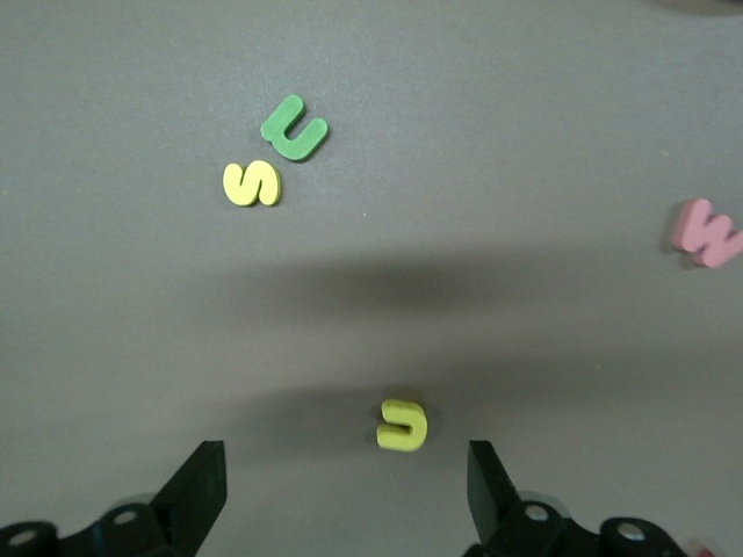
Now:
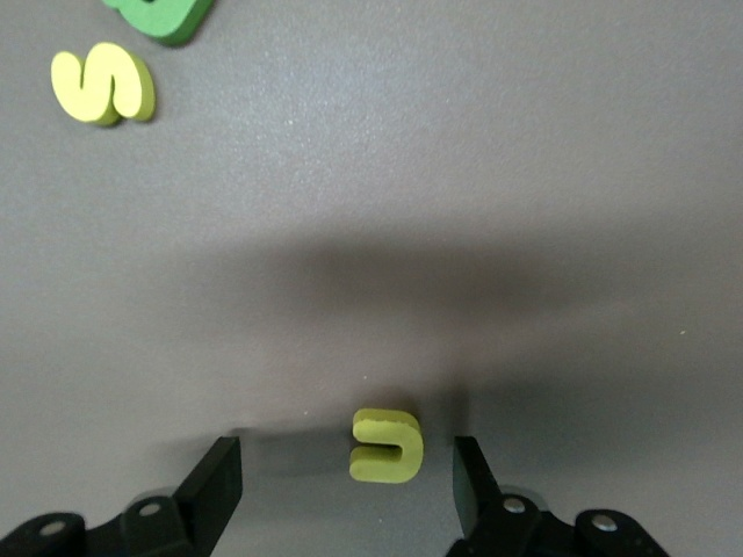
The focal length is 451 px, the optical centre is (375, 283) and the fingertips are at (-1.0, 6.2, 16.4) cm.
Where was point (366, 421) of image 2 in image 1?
[390, 408]
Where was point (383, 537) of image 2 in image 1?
[393, 489]
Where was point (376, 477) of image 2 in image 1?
[394, 445]
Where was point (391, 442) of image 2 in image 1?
[406, 424]
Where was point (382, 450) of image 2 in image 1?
[399, 428]
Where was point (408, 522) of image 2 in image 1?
[411, 478]
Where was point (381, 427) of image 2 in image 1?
[400, 413]
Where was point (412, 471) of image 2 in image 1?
[419, 443]
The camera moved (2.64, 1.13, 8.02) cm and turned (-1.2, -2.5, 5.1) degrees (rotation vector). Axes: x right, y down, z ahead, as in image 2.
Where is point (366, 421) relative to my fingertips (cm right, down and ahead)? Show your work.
Match in image 1: (390, 408)
Lens distortion: small
With the camera's turn undone = (390, 408) rotated by (1.2, 2.5, -5.1) degrees = (420, 396)
Parallax in x = 420 − 366 = 54 px
Pixels from centre = 420 − 375 = 45 px
Depth = (focal length × move right − pixels from centre × move ahead) ÷ parallax = (451 × 2.64 − 45 × 8.02) ÷ 54 = (1190.64 − 360.9) ÷ 54 = 829.74 ÷ 54 = 15.4 cm
Right of the camera = (x − centre x) × depth ÷ focal length = (366 − 375) × 15.4 ÷ 451 = -0.3 cm
Down from the camera = (y − centre y) × depth ÷ focal length = (421 − 283) × 15.4 ÷ 451 = 4.7 cm
From the fingertips = (right, down, depth) − fingertips = (-0.3, 4.7, 15.4) − (-1.0, 6.2, 16.4) = (0.7, -1.5, -1.0) cm
Is that point where the fingertips would close? maybe
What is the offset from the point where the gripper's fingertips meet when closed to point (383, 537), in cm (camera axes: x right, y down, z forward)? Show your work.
Match in image 1: (393, 489)
Lens distortion: small
With the camera's turn undone = (393, 489) rotated by (1.2, 2.5, -5.1) degrees = (430, 475)
Parallax in y = 475 − 537 = -62 px
Pixels from centre = 475 − 283 = 192 px
Depth = (focal length × move down − pixels from centre × move ahead) ÷ parallax = (451 × 1.13 − 192 × 8.02) ÷ (-62) = (509.63 − 1539.84) ÷ (-62) = -1030.21 ÷ (-62) = 16.6 cm
Right of the camera = (x − centre x) × depth ÷ focal length = (383 − 375) × 16.6 ÷ 451 = 0.3 cm
Down from the camera = (y − centre y) × depth ÷ focal length = (537 − 283) × 16.6 ÷ 451 = 9.3 cm
From the fingertips = (right, down, depth) − fingertips = (0.3, 9.3, 16.6) − (-1.0, 6.2, 16.4) = (1.3, 3.1, 0.2) cm
Is that point where the fingertips would close? no
